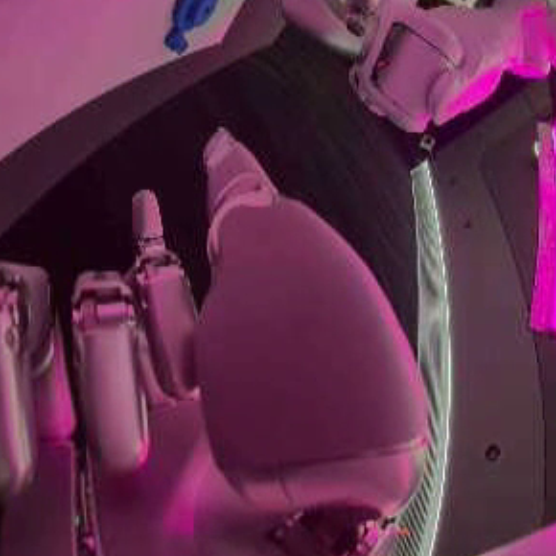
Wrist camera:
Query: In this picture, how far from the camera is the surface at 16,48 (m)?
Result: Approx. 0.068 m
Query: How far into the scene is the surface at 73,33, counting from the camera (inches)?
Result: Approx. 4.0 in
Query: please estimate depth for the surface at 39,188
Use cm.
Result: Approx. 18.9 cm
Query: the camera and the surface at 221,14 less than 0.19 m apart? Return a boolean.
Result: False
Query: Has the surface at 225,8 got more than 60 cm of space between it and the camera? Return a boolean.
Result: False
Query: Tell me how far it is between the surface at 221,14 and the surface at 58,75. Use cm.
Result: Approx. 24.7 cm
